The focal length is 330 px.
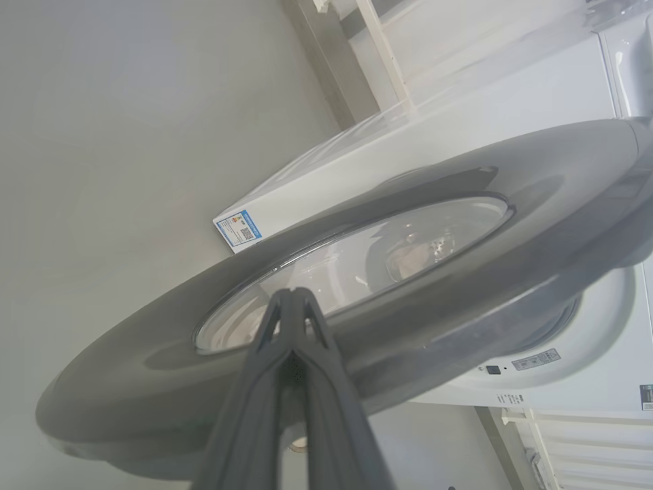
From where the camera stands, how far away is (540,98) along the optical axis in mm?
361

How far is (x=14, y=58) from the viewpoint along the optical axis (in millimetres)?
493

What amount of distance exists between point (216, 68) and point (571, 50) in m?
0.773

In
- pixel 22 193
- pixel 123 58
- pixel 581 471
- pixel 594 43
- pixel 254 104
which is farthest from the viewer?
pixel 581 471

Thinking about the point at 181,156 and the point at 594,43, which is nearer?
the point at 594,43

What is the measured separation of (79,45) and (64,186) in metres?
0.292

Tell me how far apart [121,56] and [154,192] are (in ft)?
0.976

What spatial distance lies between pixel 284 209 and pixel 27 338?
443mm

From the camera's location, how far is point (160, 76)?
2.298ft

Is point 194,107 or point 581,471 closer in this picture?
point 194,107

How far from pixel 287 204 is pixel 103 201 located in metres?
0.333

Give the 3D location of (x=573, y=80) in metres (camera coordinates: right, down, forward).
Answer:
(0.251, -0.167, 0.341)

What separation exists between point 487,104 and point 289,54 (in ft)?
2.959

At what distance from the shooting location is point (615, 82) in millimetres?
324

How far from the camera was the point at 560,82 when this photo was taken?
34.6 centimetres

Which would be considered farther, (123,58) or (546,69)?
(123,58)

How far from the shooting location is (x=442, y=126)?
1.376 feet

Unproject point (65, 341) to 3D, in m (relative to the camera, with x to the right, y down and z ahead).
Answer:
(-0.404, 0.150, 0.482)

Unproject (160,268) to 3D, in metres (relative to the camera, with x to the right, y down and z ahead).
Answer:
(-0.322, 0.046, 0.623)

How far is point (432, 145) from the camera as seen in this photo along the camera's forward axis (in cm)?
43.7

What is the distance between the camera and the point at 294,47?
3.674ft

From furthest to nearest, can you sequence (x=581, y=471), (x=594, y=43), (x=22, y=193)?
(x=581, y=471) > (x=22, y=193) > (x=594, y=43)

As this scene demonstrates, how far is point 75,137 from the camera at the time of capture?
1.800 feet
